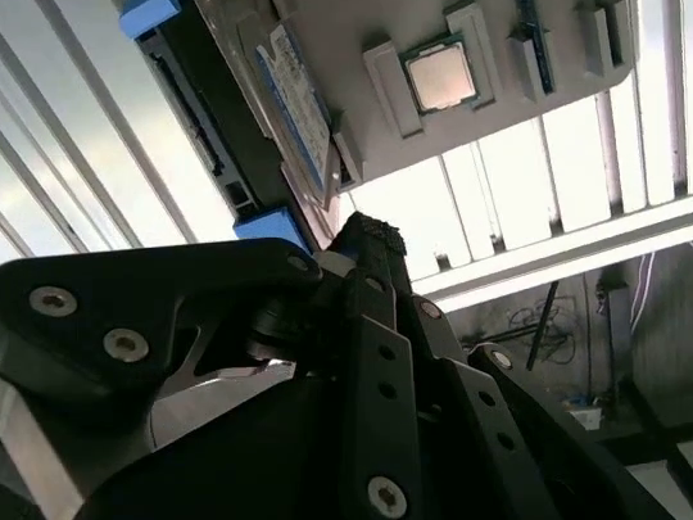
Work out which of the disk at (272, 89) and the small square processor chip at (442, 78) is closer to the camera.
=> The disk
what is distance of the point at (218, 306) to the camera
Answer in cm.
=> 9.7 cm
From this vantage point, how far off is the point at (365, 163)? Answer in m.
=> 0.320 m
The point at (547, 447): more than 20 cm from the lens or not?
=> No
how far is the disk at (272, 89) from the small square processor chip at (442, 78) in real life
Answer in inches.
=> 5.2 in
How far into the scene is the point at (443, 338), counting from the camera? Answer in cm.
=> 11.9 cm
